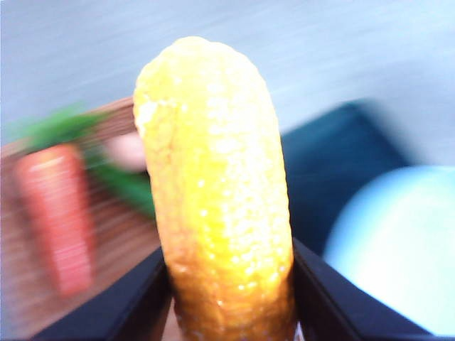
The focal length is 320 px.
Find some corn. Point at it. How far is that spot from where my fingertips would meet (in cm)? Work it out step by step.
Where the fingertips would meet: pixel (235, 248), depth ≈ 12.3 cm
Corn: pixel (213, 185), depth ≈ 8.4 cm
Forward = object depth - fingertip depth = 8.4 - 12.3 = -3.9 cm
Right of the fingertips ≈ -0.6 cm
Down from the fingertips ≈ -2.6 cm
Straight-line distance = √(forward² + right² + down²) = √((-3.9)² + (-0.6)² + (-2.6)²) = 4.7 cm
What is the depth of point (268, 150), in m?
0.09
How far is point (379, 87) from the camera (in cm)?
51.6
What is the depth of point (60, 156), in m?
0.31
